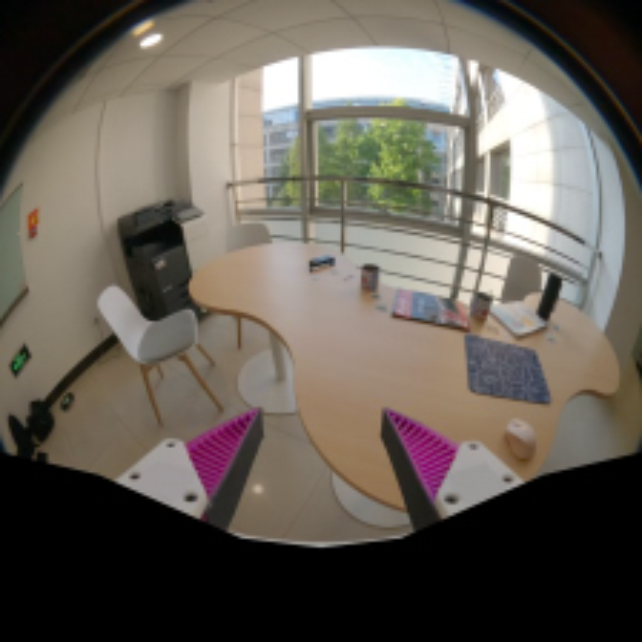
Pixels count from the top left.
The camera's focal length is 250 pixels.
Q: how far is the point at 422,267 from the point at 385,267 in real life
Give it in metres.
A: 0.36 m
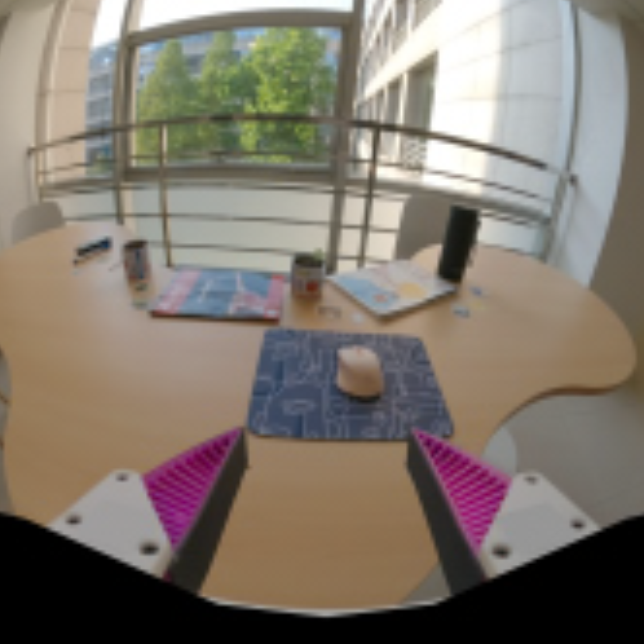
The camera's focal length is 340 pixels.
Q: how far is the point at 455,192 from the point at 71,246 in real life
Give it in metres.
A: 2.13 m
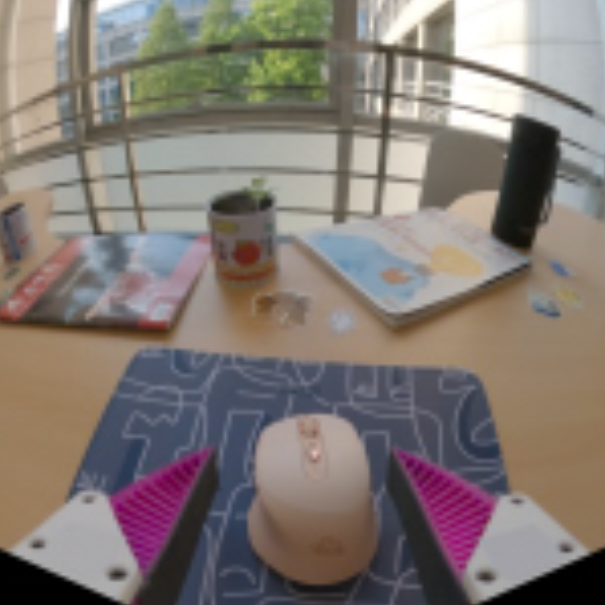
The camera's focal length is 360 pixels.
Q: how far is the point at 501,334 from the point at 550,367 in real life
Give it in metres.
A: 0.06 m
